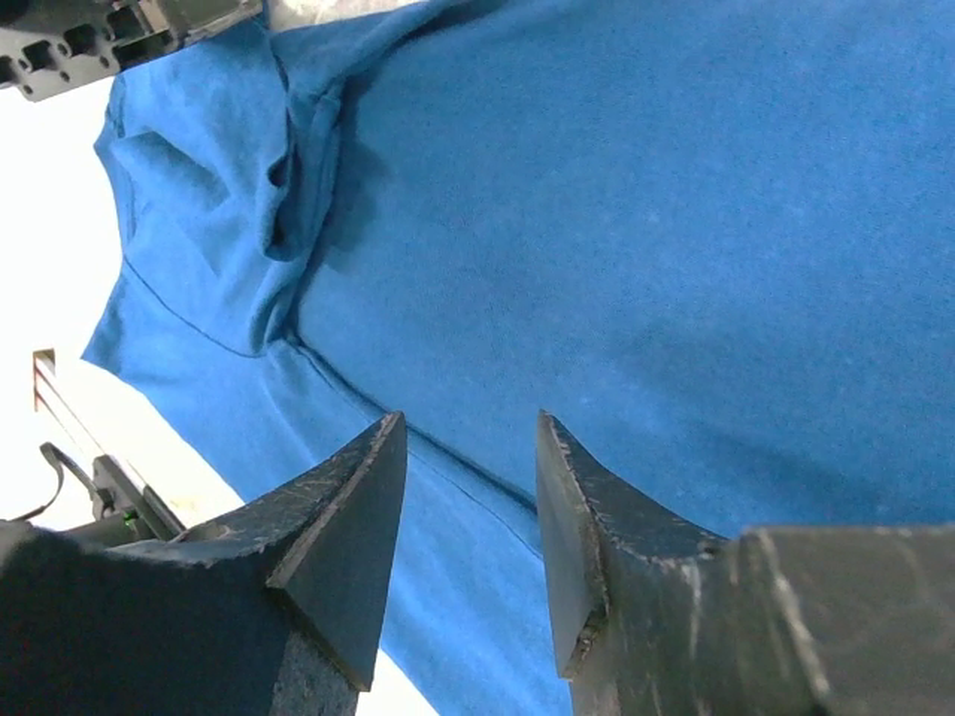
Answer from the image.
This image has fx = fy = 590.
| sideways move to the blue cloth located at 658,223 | Right 56 millimetres |
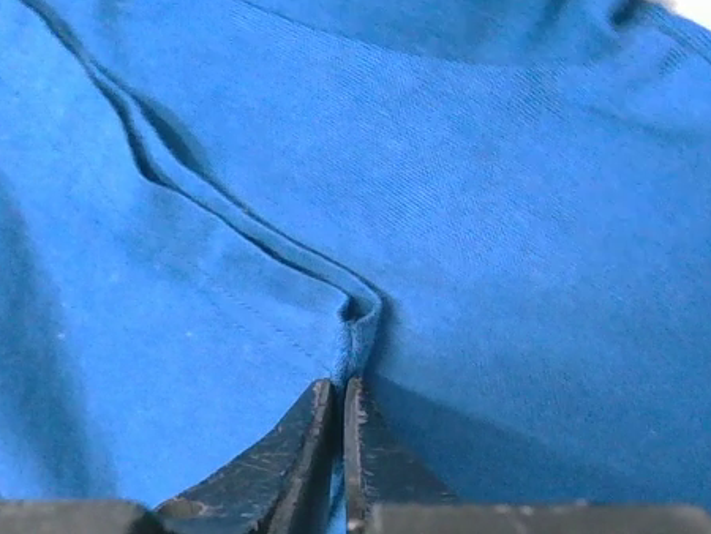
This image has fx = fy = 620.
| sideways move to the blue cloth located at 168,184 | Left 47 millimetres |
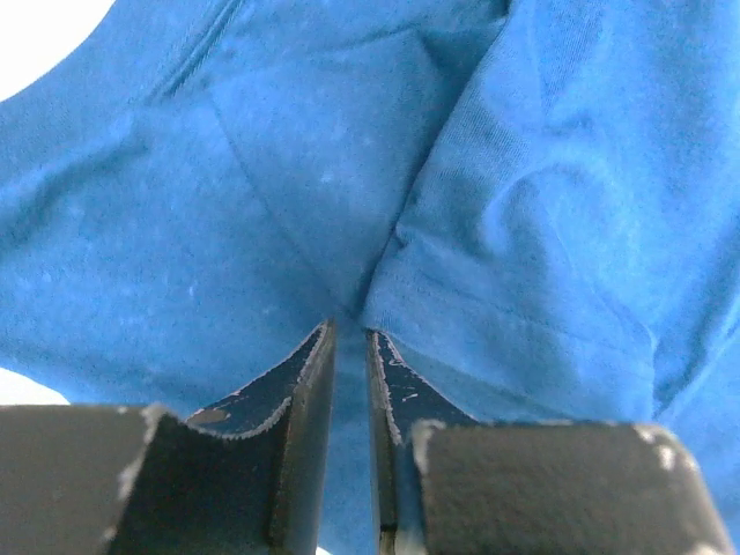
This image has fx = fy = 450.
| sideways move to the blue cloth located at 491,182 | Right 44 millimetres |
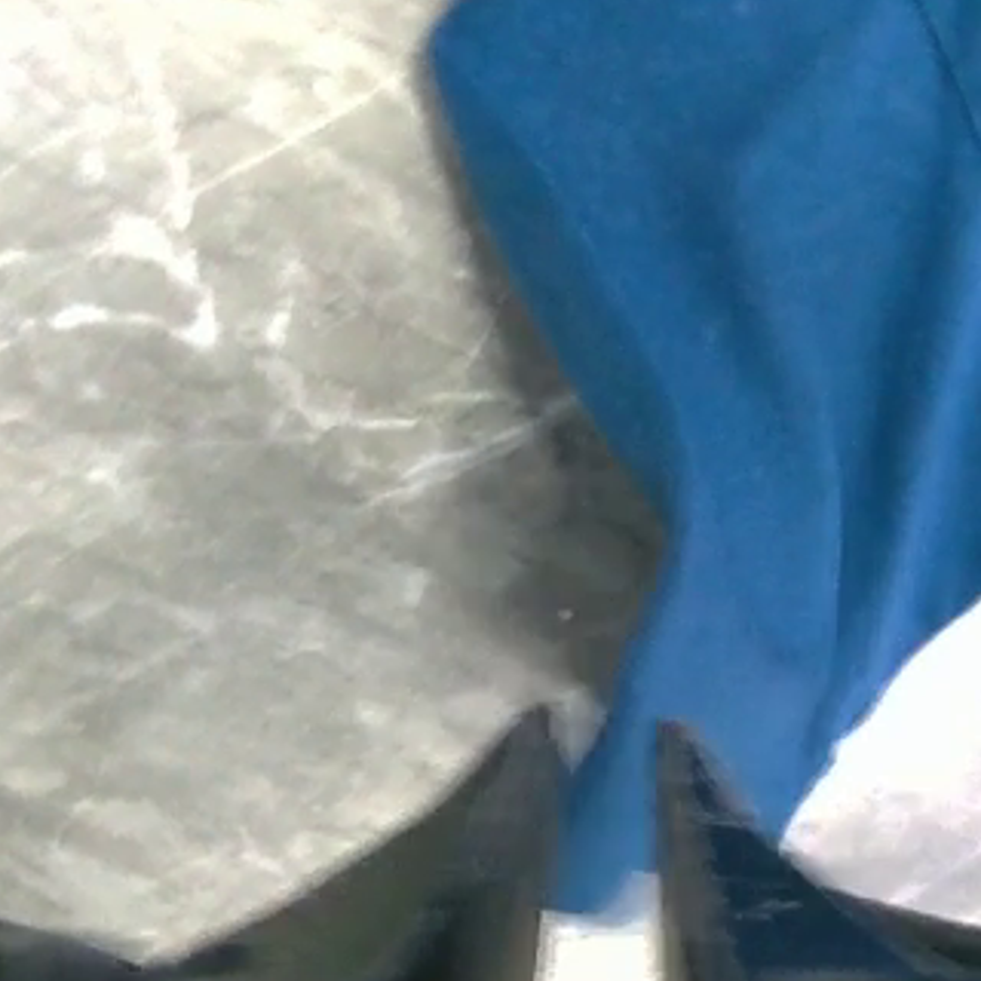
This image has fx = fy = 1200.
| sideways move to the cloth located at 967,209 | Right 67 millimetres |
